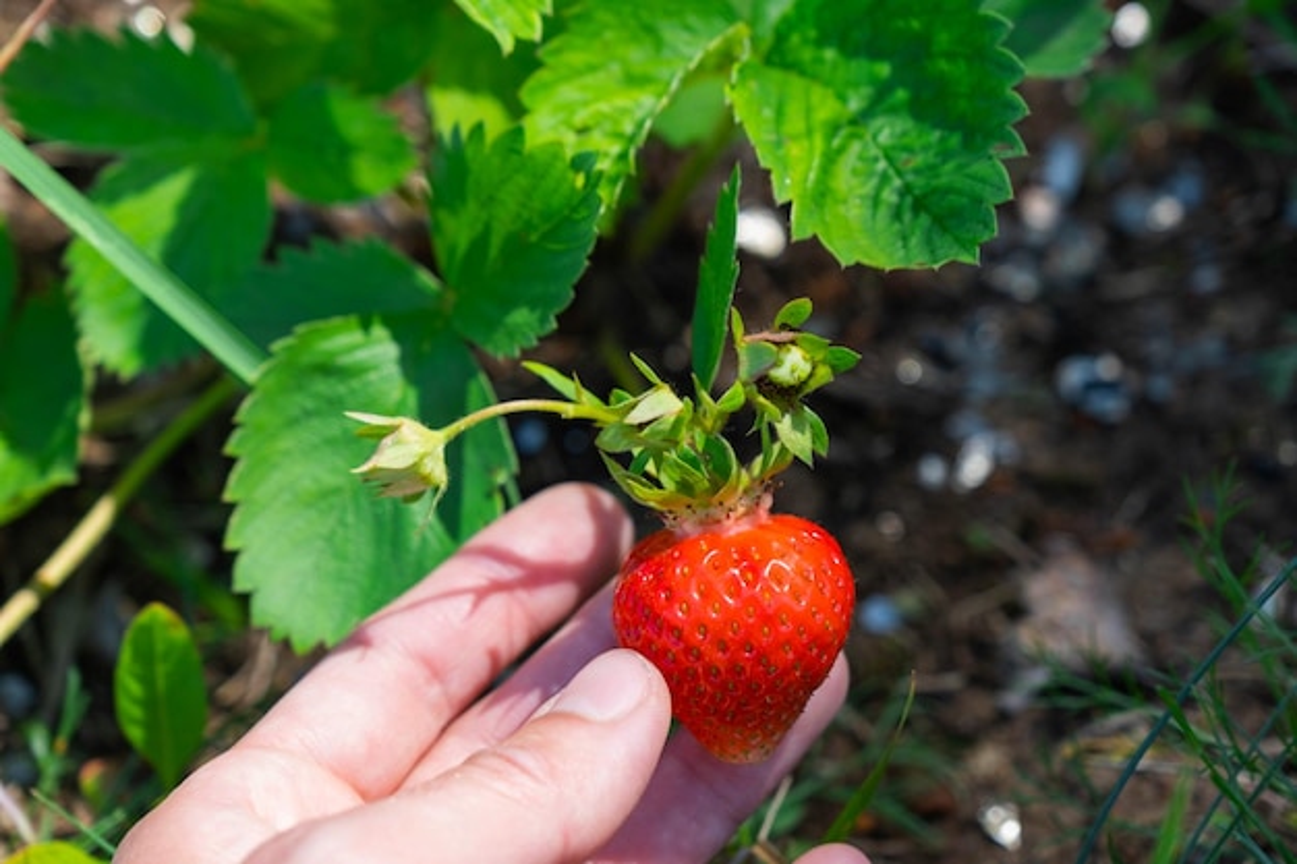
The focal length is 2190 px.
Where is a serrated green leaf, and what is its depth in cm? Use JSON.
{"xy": [318, 490], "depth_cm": 35.8}
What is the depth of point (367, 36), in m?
0.392
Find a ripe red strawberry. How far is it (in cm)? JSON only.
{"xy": [719, 533], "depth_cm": 31.6}
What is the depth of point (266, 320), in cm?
37.8
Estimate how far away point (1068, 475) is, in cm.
44.8
